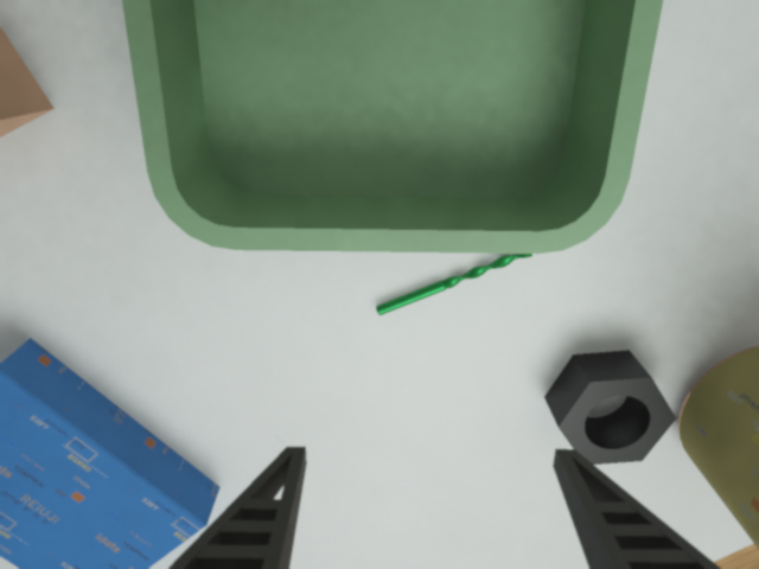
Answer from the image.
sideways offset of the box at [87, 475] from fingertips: 12.4 cm left
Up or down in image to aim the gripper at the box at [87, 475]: down
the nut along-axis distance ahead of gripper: 9.7 cm
